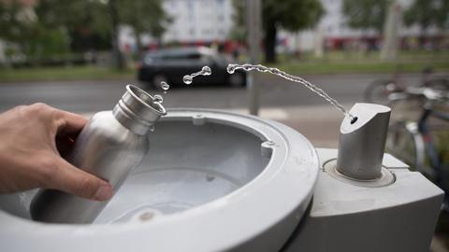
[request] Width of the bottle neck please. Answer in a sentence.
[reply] The bottle neck is approximately 0.049 metres in width.
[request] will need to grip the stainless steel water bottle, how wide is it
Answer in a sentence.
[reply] The width of the stainless steel water bottle is 0.074 metres.
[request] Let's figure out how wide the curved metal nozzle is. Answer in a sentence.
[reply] The curved metal nozzle is roughly 0.060 metres across.
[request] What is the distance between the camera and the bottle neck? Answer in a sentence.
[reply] In camera coordinates, the bottle neck has a depth of 0.485 metres.
